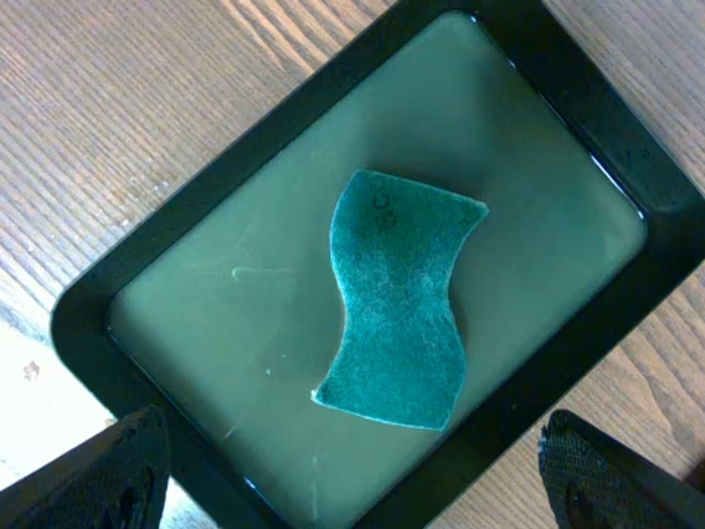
Quick check: how far is the sponge at (x=397, y=300) from the small tray at (x=602, y=124)? In mm, please.
141 mm.
Find the distance between the small tray at (x=602, y=124) and the camera. In mm, please.
243 mm.
Say the depth of the surface at (x=285, y=254). In mm, please.
248 mm.
Please tell me whether the surface at (x=293, y=221) or the surface at (x=62, y=340) is farther from the camera.
The surface at (x=293, y=221).
i need the depth for the sponge at (x=397, y=300)
In mm, please.
225 mm.
At what distance from the camera does the surface at (x=403, y=200) appear? In mm, please.
222 mm.
